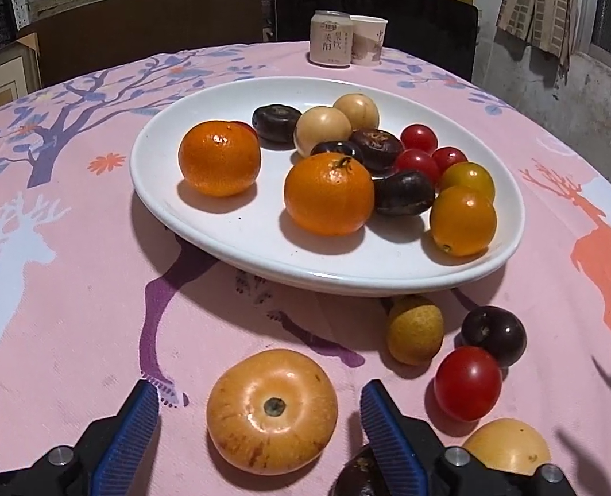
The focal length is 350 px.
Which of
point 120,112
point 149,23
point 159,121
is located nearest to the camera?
point 159,121

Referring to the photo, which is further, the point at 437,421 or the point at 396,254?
the point at 396,254

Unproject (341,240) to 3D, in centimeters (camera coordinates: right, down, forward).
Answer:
(1.9, -0.4, 18.8)

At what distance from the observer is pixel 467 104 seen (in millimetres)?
438

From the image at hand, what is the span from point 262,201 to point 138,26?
4.048ft

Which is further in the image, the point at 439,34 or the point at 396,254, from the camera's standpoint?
the point at 439,34

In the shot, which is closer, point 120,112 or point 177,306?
point 177,306

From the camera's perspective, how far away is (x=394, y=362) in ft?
0.478

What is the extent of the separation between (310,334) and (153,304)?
75 mm

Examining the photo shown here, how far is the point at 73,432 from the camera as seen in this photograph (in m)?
0.102

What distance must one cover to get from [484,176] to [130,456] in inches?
8.91

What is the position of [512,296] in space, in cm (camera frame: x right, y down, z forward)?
(12.4, 2.4, 18.3)

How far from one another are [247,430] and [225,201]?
5.49 inches

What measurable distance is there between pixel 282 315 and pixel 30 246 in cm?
16.7

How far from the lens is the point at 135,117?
12.37 inches

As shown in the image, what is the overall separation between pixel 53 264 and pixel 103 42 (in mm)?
1231

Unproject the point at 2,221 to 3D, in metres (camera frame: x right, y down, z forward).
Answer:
(-0.219, -0.029, 0.189)

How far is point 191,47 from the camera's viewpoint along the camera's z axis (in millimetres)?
1117

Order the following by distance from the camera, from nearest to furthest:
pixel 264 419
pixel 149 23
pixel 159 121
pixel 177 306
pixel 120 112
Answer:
pixel 264 419 → pixel 177 306 → pixel 159 121 → pixel 120 112 → pixel 149 23

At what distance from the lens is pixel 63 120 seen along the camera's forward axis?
324mm

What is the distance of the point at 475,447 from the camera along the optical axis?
99 millimetres

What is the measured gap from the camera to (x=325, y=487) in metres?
0.104

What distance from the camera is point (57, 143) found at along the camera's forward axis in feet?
0.917
